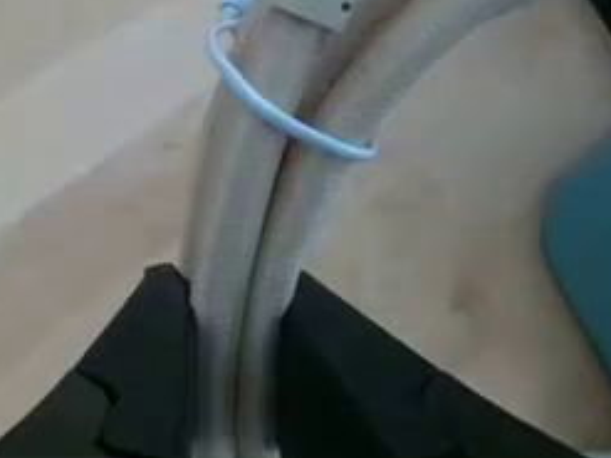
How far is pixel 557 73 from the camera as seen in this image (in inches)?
20.25

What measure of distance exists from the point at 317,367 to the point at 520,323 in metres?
0.394

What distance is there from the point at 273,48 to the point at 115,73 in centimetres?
28.2

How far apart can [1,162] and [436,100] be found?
0.244m

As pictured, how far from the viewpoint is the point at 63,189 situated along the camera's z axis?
0.327m

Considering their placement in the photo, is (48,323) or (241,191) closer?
(241,191)

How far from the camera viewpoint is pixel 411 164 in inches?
17.22

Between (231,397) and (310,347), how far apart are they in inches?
0.66

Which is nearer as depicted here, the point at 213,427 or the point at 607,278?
the point at 213,427

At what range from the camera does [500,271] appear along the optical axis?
1.506ft

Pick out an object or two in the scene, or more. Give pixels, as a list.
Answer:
- thin pale-blue tie (273,115)

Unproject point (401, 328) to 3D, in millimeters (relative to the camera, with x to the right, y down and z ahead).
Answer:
(45, 48, 415)

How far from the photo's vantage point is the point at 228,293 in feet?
0.305

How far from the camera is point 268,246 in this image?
0.304 ft

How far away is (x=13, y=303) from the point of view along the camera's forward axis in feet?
1.013

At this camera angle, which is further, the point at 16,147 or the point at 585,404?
the point at 585,404

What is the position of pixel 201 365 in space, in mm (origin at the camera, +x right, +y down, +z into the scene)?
(-12, 16, 95)

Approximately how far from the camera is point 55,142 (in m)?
0.329
